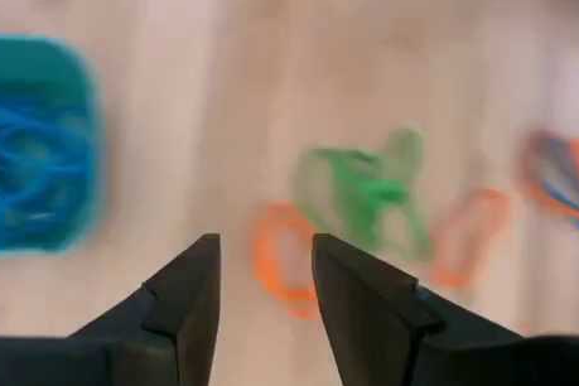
Break down the path from the hand to the teal basket near <1, 64> into its three gripper-frame parts. Give it in inches.

Along the gripper's own axes, the teal basket near <1, 64> is offset from the fingertips by 5.0 inches left, 1.7 inches up and 4.6 inches forward.

